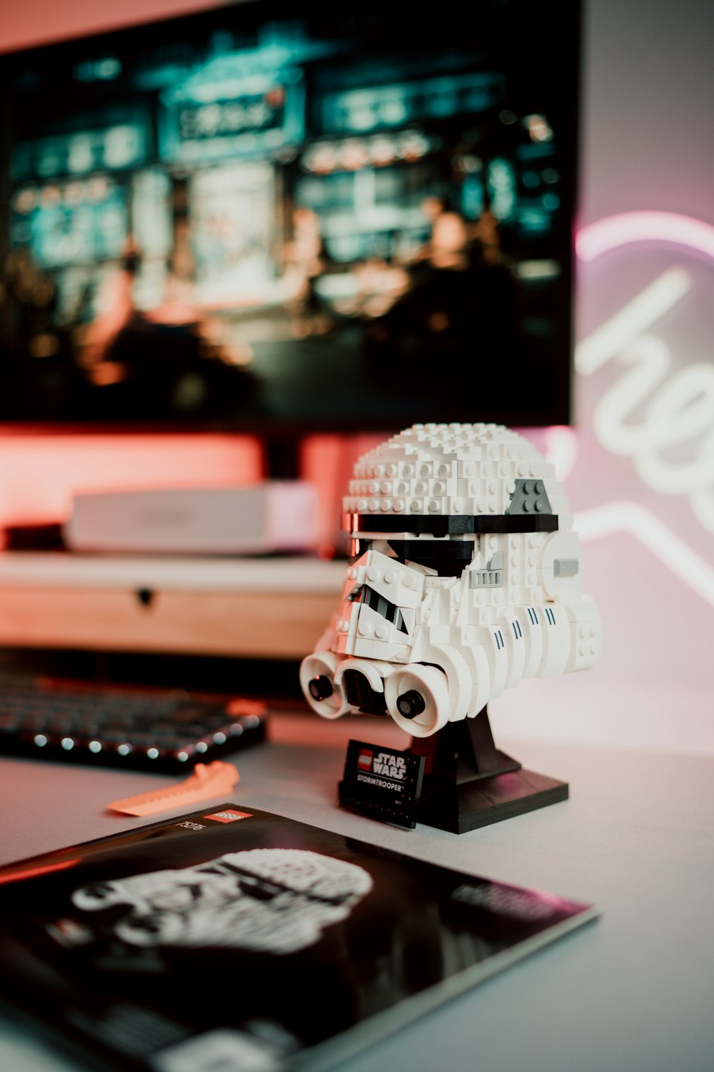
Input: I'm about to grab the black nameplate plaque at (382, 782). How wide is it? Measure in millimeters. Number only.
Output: 38
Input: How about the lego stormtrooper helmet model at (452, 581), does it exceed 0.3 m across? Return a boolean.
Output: false
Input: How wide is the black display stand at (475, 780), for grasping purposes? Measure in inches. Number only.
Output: 3
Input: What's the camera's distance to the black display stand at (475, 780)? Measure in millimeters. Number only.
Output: 607
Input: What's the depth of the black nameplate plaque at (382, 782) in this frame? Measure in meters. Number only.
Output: 0.59
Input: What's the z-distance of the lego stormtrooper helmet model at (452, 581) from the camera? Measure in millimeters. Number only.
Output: 578
